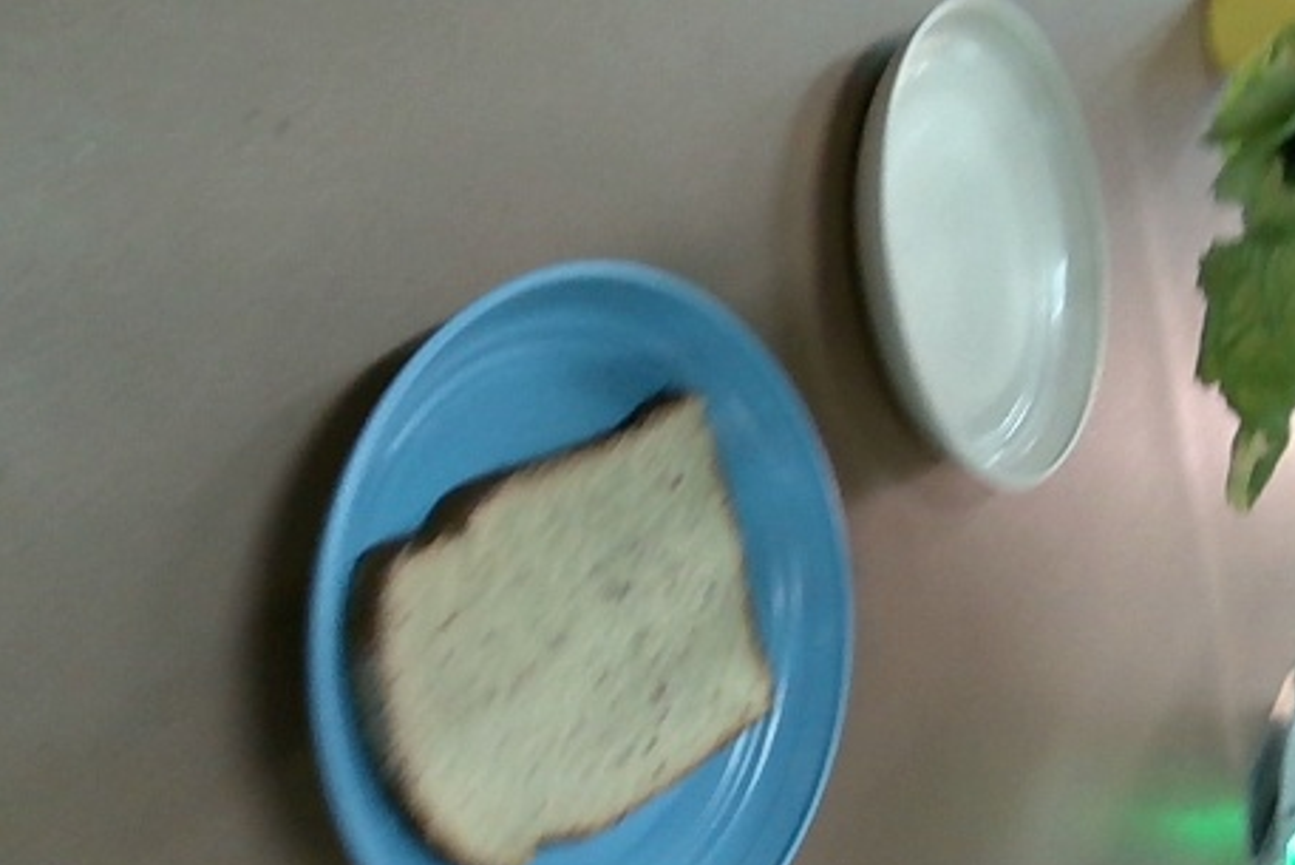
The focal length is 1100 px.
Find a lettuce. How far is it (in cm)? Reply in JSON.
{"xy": [1279, 287], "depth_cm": 37.7}
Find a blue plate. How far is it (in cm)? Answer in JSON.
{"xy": [542, 367], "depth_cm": 30.5}
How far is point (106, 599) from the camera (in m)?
0.23
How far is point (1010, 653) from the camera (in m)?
0.53
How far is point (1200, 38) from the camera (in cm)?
73.3
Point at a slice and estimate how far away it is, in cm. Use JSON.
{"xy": [559, 645], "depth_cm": 29.3}
